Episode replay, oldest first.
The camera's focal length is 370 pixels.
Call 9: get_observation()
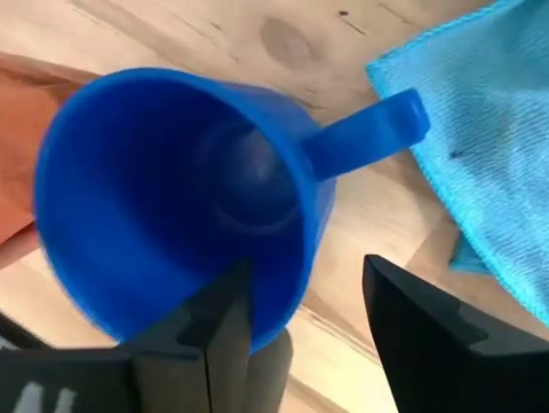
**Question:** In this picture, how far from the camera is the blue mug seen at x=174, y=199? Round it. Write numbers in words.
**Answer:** Seventeen centimetres.

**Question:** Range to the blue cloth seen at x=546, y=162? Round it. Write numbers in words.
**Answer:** Fifteen centimetres.

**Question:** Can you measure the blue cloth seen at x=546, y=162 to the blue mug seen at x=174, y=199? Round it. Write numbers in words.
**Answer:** Sixteen centimetres.

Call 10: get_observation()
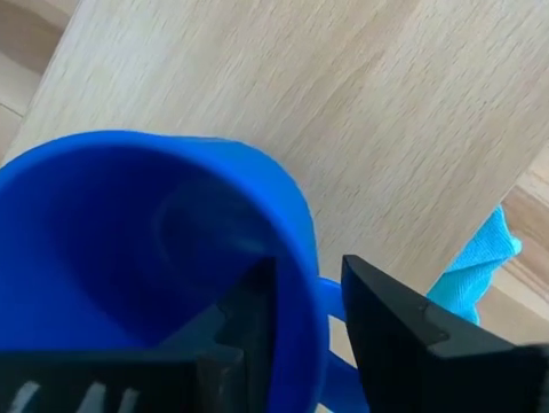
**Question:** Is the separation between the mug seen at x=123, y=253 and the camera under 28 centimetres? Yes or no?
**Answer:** Yes.

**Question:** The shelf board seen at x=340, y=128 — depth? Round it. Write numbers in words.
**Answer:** Sixteen centimetres.

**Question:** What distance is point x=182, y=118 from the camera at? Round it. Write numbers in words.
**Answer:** Seventeen centimetres.

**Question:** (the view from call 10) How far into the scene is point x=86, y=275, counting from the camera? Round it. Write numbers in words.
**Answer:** Twelve centimetres.

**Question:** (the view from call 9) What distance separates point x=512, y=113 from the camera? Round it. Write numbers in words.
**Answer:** Fourteen centimetres.

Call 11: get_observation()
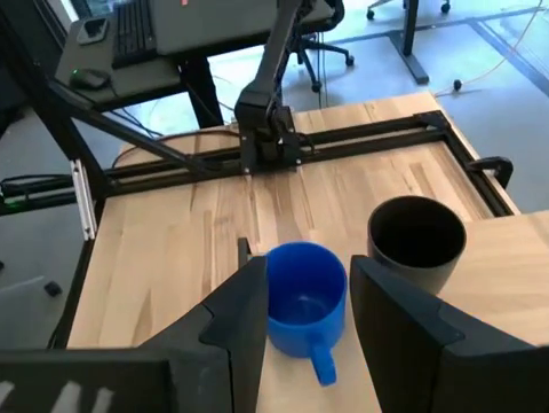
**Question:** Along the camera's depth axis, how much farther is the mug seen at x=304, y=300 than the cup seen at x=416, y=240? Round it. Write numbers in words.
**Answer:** Six centimetres.

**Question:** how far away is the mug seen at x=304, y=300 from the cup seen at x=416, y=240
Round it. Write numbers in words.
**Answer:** Thirteen centimetres.

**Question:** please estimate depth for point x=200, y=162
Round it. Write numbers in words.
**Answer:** Seventy-eight centimetres.

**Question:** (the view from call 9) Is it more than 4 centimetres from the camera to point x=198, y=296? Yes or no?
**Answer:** Yes.

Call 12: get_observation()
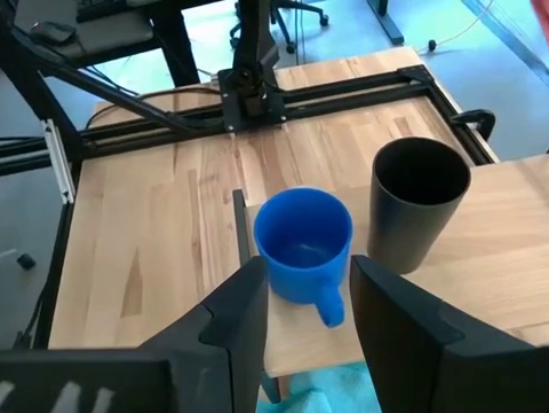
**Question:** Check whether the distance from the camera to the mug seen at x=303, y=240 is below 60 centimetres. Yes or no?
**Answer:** Yes.

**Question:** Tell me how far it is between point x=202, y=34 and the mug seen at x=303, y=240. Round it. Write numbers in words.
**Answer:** Two hundred fifty-seven centimetres.

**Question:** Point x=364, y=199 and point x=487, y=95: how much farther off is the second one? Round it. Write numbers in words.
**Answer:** One hundred fifty-two centimetres.

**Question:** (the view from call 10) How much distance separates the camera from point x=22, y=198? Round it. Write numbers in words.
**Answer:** Eight centimetres.

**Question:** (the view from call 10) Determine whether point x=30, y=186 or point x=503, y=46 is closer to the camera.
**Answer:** Point x=30, y=186.

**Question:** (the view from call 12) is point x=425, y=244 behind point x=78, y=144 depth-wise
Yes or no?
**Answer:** No.

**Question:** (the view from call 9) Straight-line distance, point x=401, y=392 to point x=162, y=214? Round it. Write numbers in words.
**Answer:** Twelve centimetres.

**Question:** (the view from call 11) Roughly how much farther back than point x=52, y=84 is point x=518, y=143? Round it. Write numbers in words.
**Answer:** One hundred twenty-eight centimetres.

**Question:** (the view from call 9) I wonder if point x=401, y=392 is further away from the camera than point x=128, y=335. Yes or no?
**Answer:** No.

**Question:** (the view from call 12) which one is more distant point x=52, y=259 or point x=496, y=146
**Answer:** Point x=496, y=146.

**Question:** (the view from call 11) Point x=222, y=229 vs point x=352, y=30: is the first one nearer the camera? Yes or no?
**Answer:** Yes.

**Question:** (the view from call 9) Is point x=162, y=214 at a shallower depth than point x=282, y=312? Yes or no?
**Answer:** No.

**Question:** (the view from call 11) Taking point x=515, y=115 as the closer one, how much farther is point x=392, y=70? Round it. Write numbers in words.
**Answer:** Forty-nine centimetres.

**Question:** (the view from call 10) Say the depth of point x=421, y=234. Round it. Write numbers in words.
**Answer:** Sixteen centimetres.

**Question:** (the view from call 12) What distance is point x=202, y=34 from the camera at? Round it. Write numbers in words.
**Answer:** Two hundred fifty-nine centimetres.

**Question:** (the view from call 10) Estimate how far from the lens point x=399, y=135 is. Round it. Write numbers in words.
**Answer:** Sixteen centimetres.

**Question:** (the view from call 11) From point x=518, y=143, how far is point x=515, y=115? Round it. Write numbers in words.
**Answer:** Twenty-six centimetres.

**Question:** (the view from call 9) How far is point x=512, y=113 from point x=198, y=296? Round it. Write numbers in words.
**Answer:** Fourteen centimetres.

